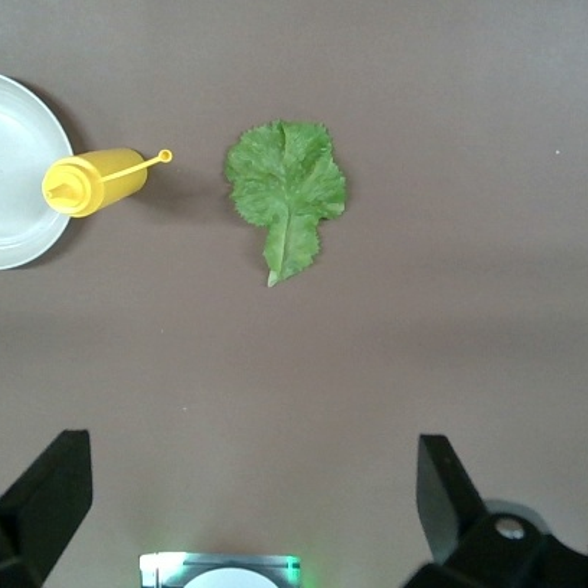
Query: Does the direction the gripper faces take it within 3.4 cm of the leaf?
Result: No.
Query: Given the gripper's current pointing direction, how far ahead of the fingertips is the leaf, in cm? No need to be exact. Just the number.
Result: 40
